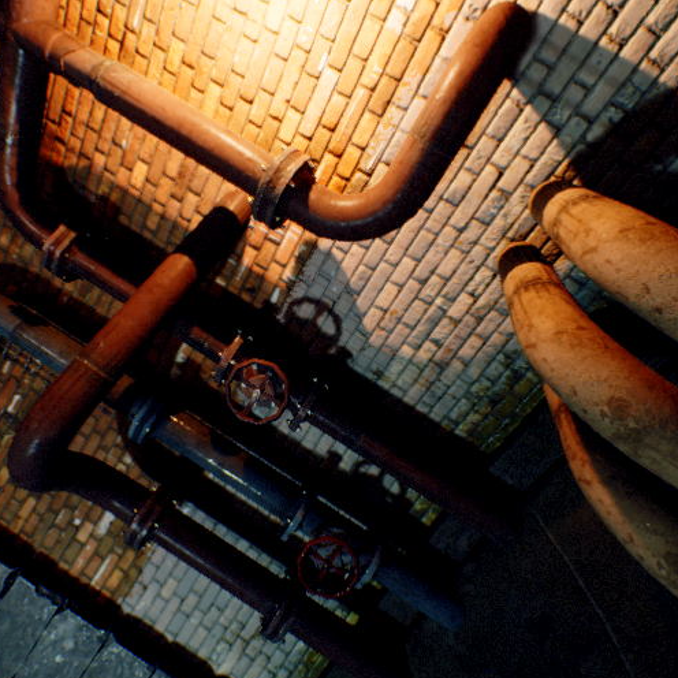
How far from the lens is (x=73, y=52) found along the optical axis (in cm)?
194

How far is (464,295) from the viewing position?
2376 mm

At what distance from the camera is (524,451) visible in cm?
254

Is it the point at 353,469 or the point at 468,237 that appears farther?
the point at 353,469

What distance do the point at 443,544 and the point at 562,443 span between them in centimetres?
148

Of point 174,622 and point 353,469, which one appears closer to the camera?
point 353,469

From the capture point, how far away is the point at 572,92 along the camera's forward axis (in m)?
1.80

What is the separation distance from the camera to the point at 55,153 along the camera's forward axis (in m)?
2.62

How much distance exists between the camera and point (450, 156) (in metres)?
1.74

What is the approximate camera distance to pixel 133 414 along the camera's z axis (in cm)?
258

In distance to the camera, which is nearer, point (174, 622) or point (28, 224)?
point (28, 224)

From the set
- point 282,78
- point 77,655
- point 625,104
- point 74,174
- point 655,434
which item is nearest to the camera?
point 655,434

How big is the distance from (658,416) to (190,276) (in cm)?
201

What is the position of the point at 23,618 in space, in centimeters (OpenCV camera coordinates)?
(-215, 189, 311)

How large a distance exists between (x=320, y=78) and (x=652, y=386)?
1.90 m

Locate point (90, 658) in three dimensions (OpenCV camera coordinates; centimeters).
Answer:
(-168, 214, 311)

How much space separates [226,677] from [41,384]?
2.46 metres

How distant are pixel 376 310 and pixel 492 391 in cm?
81

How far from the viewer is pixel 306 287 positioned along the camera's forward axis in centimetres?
258

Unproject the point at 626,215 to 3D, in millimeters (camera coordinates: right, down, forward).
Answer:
(768, -335, 1159)

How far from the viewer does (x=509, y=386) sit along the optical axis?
253cm

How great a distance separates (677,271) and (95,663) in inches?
156

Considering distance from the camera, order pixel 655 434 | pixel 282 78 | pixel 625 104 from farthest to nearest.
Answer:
pixel 282 78, pixel 625 104, pixel 655 434
